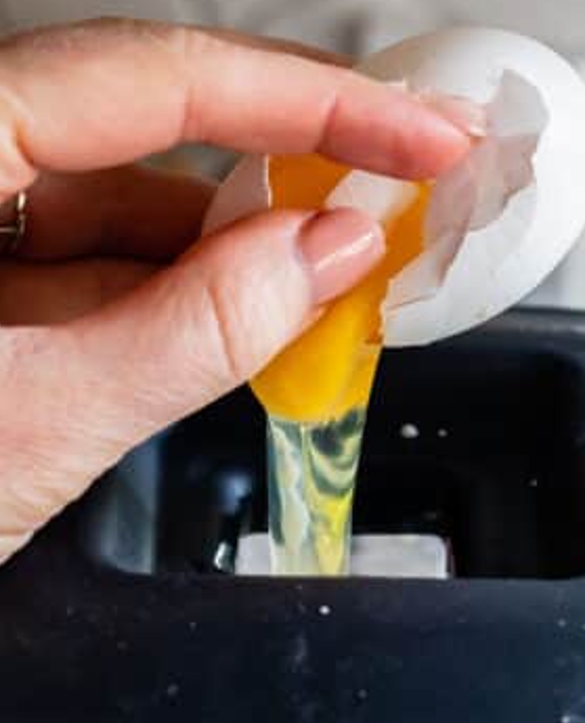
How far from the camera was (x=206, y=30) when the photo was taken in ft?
1.55

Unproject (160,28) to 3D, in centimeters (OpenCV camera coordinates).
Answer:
(-3, -6, 46)

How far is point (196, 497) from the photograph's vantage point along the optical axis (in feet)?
1.68

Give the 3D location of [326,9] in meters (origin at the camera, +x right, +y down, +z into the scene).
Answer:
(0.01, -0.10, 0.71)

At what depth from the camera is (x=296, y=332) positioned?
0.44 m

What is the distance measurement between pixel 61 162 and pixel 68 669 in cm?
10

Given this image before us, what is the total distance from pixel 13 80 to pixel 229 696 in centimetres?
12

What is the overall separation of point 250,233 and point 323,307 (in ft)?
0.07

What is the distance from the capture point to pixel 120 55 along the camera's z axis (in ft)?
1.48

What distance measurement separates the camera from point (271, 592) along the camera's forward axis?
0.43m

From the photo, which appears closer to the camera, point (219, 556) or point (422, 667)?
point (422, 667)

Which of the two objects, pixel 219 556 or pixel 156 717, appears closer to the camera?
pixel 156 717

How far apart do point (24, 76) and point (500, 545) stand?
14 cm

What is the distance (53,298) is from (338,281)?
112mm

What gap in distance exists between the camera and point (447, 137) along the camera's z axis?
0.43 m

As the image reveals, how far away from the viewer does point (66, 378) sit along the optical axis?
434mm

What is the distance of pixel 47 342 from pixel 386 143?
0.23 feet

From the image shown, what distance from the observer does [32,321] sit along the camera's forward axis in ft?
1.76

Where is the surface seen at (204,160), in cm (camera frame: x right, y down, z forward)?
(-3, -6, 73)

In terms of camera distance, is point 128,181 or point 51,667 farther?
point 128,181

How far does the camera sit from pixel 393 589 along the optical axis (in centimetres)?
42
